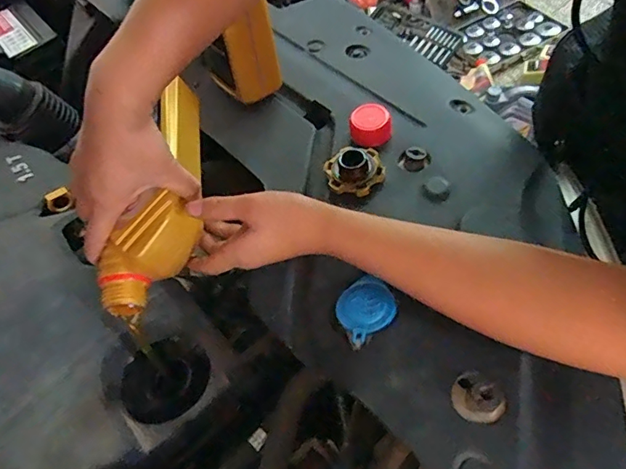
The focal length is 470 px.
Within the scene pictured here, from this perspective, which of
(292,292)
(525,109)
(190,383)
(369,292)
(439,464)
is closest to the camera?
(439,464)

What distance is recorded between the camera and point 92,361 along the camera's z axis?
1.611 ft

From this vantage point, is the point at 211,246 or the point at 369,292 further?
the point at 211,246

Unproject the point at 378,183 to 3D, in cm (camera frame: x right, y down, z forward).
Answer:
(6.8, -5.2, 48.9)

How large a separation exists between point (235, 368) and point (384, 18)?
1.951 metres

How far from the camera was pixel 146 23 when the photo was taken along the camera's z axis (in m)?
0.363

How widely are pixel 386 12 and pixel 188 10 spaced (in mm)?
1946

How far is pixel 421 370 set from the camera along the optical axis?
362mm

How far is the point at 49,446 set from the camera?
446 mm

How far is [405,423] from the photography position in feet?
1.122

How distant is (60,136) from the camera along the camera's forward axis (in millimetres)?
785

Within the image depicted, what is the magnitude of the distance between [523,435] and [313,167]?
0.329 metres

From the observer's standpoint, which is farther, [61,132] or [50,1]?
[50,1]

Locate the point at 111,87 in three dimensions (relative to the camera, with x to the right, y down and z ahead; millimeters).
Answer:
(-156, -114, 369)

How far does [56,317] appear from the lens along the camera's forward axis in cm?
50.8

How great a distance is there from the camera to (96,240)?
0.440 metres

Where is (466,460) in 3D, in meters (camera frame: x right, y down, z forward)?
(0.105, 0.154, 0.318)

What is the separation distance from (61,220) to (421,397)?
0.477 metres

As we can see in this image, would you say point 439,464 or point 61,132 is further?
point 61,132

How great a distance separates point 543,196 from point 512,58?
175.1 centimetres

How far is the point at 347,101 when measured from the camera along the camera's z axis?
1.903 feet

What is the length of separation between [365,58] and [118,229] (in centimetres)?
39.5

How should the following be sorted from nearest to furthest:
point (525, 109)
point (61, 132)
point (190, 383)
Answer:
point (190, 383)
point (61, 132)
point (525, 109)
